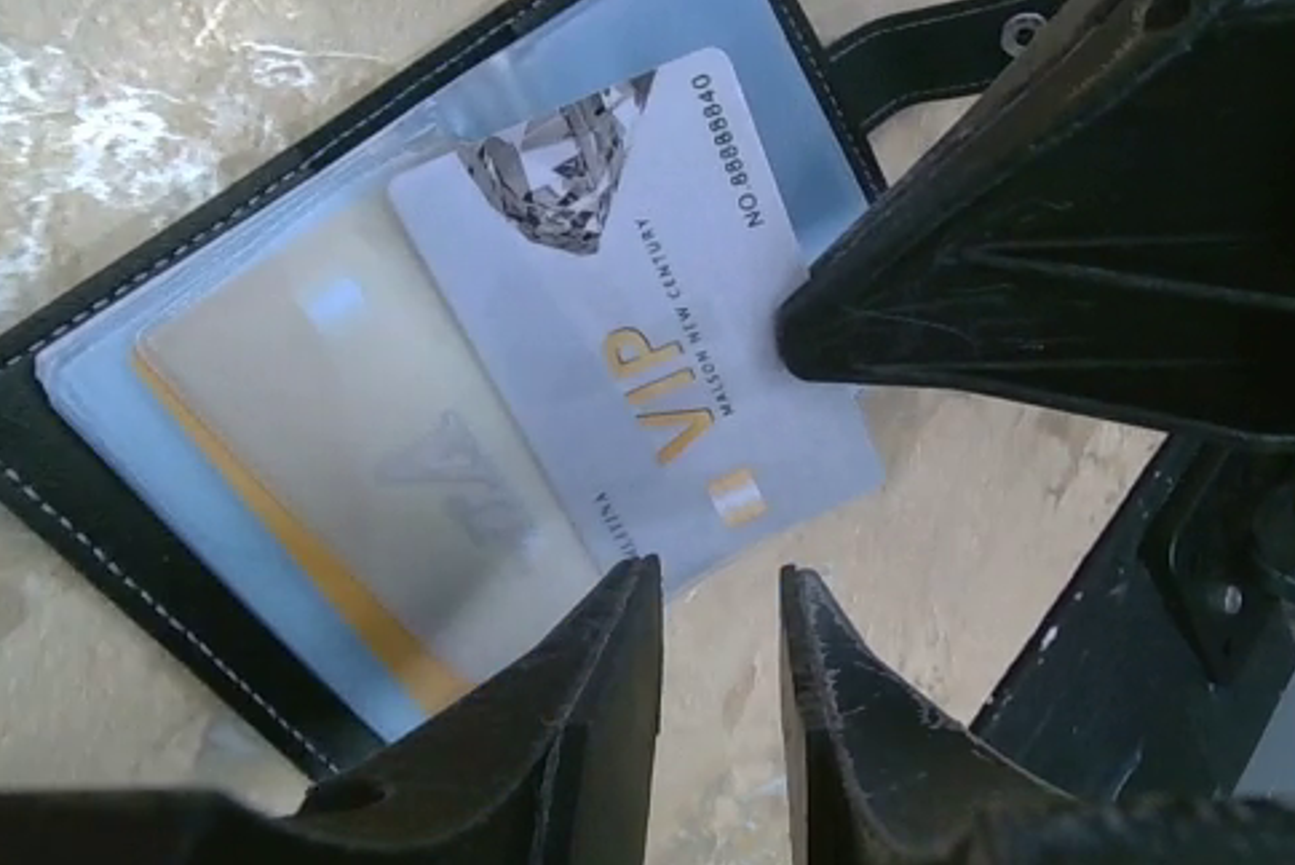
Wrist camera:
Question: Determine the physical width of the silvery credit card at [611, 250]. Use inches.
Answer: 2.1 inches

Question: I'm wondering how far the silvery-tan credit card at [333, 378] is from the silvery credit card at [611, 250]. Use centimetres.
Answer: 4.6 centimetres

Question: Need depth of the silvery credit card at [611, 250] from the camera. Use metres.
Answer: 0.162 metres

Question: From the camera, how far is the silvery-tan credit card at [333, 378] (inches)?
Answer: 6.1 inches

